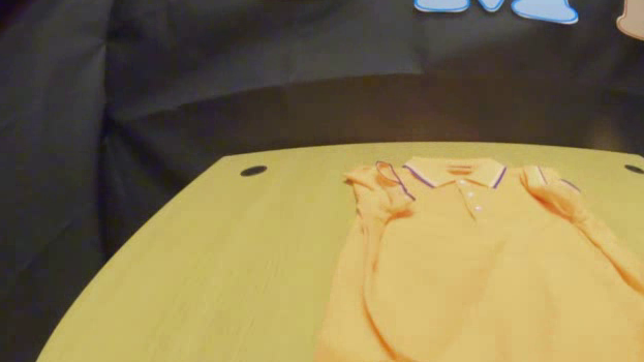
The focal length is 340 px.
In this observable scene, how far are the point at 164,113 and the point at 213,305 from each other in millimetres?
742

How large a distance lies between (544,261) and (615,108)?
69.6 centimetres

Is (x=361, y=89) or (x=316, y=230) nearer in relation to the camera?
(x=316, y=230)

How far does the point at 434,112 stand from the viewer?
2.414 ft

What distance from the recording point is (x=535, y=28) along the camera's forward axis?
585 mm

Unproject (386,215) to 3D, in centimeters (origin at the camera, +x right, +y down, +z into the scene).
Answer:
(8.4, 5.2, 42.9)

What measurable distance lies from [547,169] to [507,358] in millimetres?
444

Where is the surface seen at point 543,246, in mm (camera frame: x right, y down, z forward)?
(251, 77, 309)

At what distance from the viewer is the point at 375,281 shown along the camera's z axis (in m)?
0.307

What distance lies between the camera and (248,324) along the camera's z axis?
0.924ft

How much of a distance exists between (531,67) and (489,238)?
22.07 inches

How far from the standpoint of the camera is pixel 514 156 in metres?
0.630

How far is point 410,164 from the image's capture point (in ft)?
1.944

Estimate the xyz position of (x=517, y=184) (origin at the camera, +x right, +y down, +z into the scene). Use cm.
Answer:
(31.7, -0.5, 47.8)

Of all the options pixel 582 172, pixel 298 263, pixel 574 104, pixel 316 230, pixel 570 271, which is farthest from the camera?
pixel 574 104

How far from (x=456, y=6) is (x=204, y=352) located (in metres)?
0.824

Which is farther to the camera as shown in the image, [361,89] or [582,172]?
[361,89]

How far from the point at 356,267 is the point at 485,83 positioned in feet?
1.980

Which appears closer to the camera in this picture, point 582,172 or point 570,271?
point 570,271

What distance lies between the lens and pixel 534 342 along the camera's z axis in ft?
0.621

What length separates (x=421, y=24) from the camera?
2.157 ft

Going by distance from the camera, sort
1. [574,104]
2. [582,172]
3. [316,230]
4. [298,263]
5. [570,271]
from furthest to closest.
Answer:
[574,104], [582,172], [316,230], [298,263], [570,271]

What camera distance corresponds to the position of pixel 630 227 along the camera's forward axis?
0.317 metres
